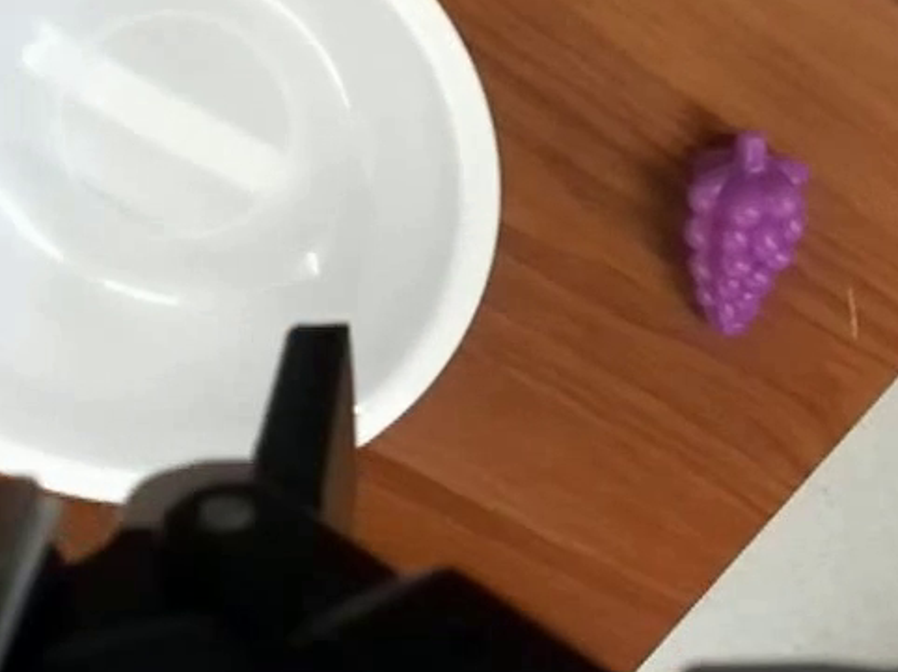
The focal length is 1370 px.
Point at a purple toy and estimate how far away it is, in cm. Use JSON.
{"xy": [744, 229], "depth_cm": 45.5}
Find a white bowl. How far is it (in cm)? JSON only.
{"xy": [131, 118], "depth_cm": 46.2}
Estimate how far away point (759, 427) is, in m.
0.53
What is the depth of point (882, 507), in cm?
150.8
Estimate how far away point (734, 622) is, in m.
1.56
